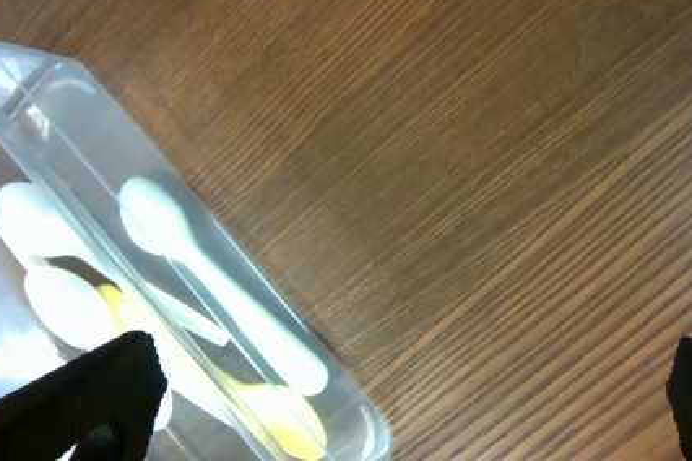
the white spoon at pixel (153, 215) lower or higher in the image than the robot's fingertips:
higher
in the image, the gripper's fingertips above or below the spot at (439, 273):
below
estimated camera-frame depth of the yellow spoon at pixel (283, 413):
27.6 centimeters
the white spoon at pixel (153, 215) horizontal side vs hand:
left
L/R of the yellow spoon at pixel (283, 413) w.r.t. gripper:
left
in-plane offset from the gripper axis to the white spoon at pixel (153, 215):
14.3 centimeters to the left, 7.1 centimeters down
